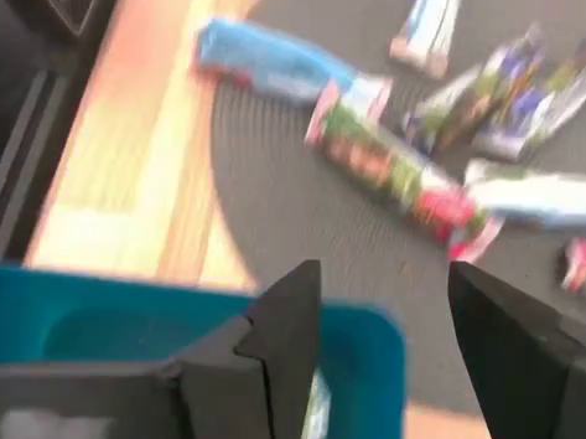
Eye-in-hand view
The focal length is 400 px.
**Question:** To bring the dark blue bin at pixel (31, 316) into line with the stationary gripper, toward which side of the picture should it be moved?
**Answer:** right

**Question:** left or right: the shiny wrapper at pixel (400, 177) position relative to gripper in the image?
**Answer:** right

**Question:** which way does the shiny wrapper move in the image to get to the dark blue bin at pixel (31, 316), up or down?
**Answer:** down

